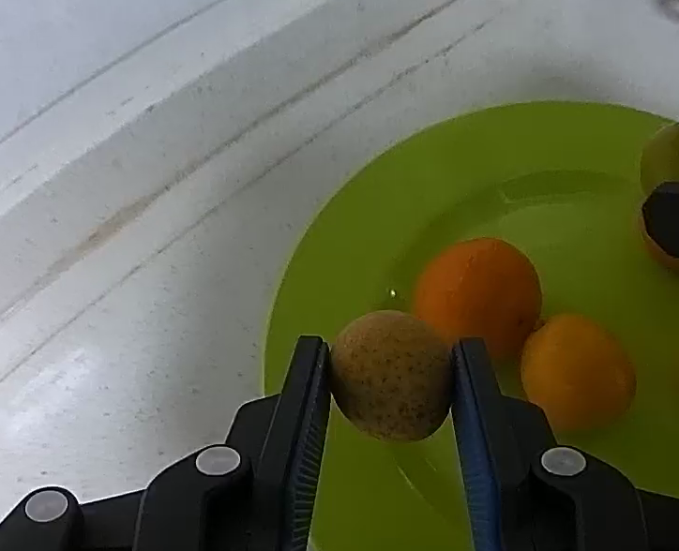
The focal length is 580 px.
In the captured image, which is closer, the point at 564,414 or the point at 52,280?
the point at 564,414

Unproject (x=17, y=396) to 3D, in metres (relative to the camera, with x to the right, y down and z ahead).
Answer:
(-0.134, 0.053, 0.210)

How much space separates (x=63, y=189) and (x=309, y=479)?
0.185 m

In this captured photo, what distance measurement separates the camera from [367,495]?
15.8 centimetres

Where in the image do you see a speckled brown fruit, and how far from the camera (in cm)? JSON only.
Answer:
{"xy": [390, 386], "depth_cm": 11.0}

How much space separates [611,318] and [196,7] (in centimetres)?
21.2

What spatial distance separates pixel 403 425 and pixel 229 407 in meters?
0.102

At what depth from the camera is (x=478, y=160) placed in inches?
8.75

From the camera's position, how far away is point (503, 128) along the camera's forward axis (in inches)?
8.89

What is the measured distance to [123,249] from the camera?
0.244m

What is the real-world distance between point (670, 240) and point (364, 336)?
0.232 ft

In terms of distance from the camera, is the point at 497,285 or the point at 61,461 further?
the point at 61,461

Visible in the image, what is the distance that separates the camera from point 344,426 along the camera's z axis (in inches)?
6.76

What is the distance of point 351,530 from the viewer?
0.151 m

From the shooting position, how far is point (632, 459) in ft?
0.522

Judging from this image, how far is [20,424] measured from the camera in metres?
0.202

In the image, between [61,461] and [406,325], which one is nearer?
[406,325]

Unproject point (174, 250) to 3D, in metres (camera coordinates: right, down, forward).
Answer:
(-0.071, -0.010, 0.241)
